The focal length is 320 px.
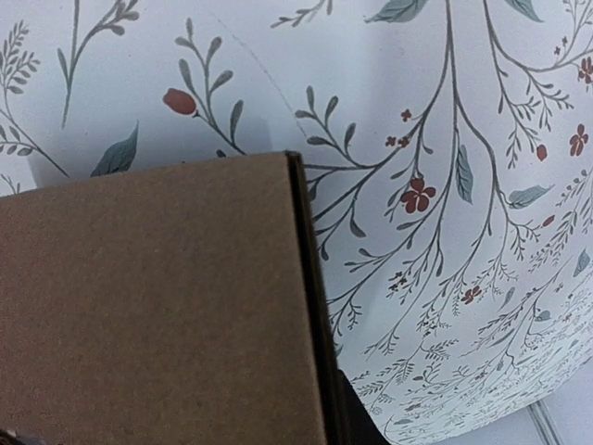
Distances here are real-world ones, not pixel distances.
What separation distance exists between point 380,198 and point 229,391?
0.294 feet

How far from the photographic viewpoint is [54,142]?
0.281 ft

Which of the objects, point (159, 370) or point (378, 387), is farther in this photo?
point (378, 387)

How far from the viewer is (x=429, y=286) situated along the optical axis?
0.151m

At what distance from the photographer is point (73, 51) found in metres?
0.071

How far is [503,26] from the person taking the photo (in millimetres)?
80

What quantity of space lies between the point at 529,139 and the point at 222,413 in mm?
143

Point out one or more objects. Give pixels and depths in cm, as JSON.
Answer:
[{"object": "brown panel", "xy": [157, 306], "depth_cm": 5.4}]

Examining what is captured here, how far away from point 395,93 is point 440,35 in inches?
1.00

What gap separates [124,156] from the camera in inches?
3.69

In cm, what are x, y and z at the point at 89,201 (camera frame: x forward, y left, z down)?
(6.8, 5.3, -0.5)

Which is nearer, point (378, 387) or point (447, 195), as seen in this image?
point (447, 195)

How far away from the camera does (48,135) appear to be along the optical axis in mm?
84

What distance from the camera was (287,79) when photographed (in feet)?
0.286

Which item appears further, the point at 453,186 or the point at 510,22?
the point at 453,186

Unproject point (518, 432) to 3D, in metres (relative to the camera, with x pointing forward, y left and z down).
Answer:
(0.463, -0.480, 0.461)

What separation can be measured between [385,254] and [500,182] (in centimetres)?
6.1

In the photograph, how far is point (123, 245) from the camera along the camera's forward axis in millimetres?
61
